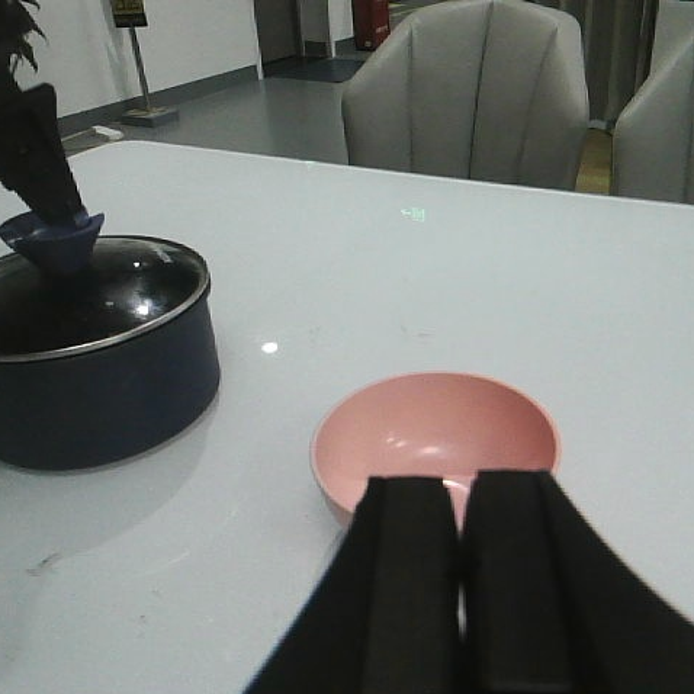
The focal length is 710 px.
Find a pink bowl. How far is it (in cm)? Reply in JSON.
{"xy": [449, 427], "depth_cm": 43.9}
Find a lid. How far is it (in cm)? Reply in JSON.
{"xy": [138, 282], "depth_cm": 47.0}
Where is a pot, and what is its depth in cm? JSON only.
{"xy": [100, 359], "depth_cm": 41.5}
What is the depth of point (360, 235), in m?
0.777
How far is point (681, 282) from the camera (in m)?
0.674
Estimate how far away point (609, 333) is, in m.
0.593
